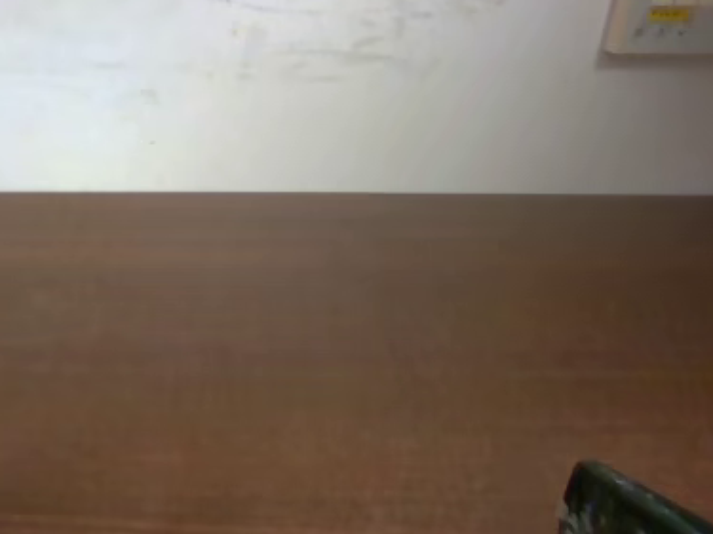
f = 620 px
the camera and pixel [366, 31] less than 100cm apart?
yep
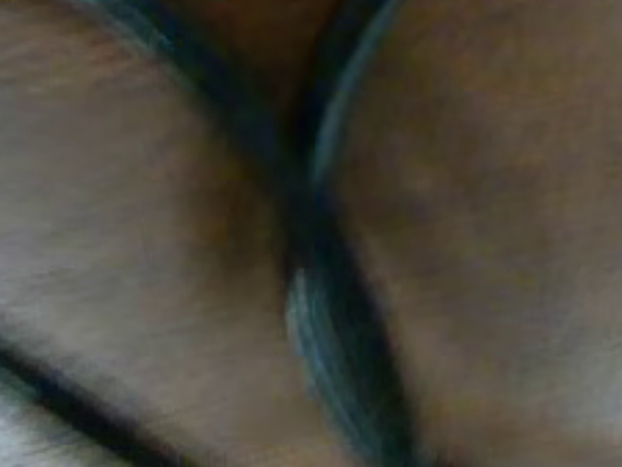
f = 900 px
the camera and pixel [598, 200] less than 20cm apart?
yep
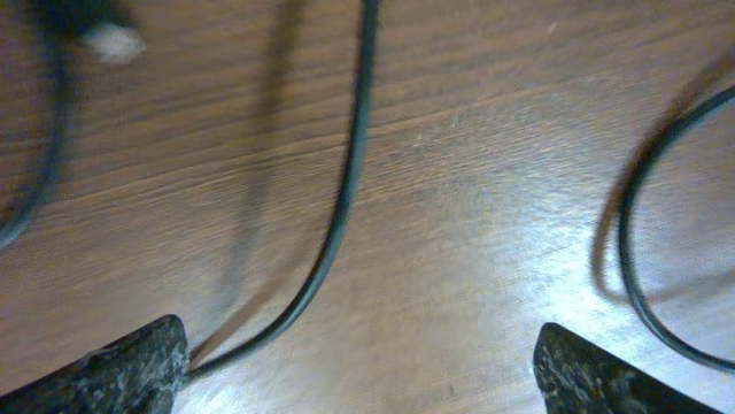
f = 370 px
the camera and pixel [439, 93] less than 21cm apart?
yep
